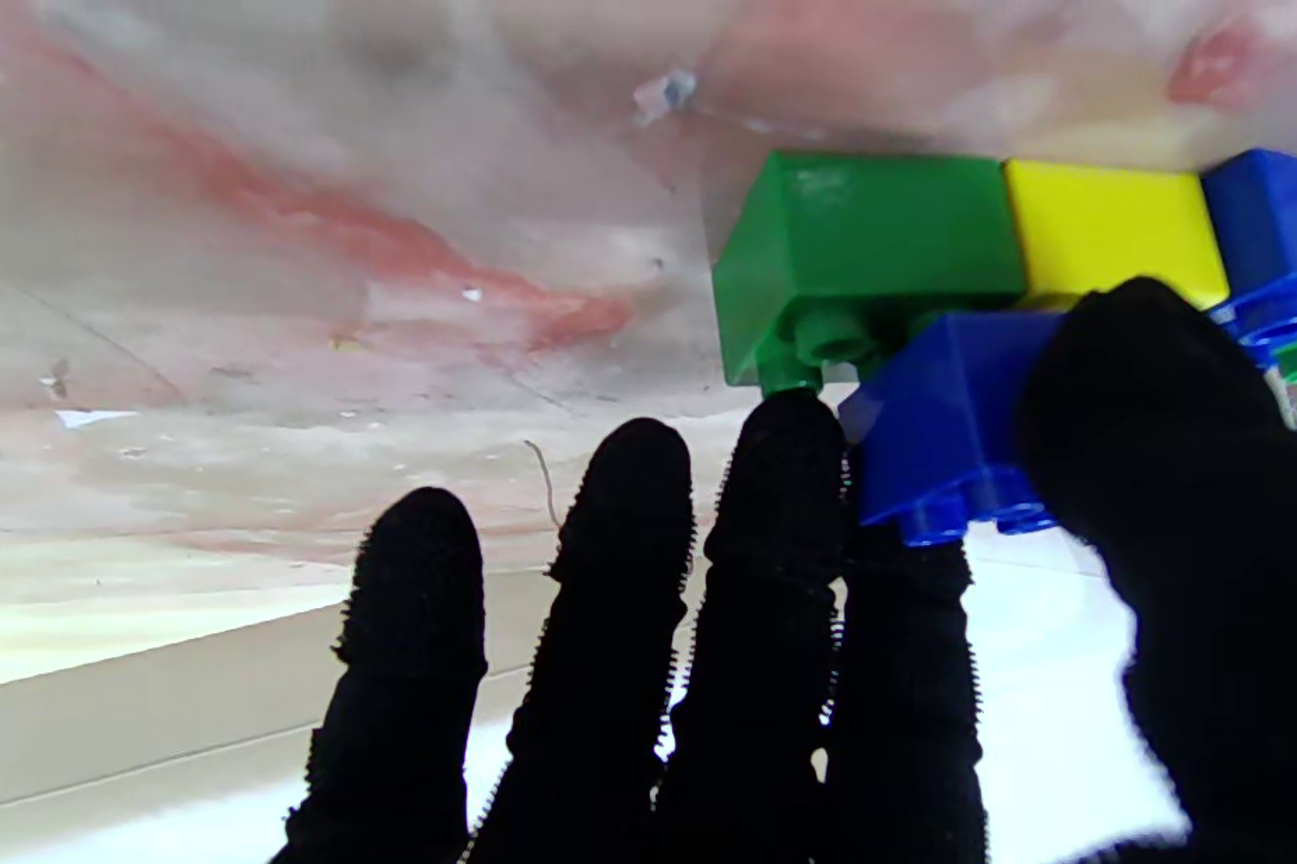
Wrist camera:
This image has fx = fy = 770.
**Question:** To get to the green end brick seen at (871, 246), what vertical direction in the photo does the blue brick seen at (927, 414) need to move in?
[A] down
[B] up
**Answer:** B

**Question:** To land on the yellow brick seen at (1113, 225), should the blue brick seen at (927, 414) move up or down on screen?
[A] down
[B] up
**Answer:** B

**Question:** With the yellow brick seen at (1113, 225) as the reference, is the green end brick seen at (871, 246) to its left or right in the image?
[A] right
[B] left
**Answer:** B

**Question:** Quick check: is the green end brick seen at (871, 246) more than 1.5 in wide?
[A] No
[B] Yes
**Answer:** A

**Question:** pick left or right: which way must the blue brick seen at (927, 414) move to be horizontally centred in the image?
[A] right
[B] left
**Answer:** B

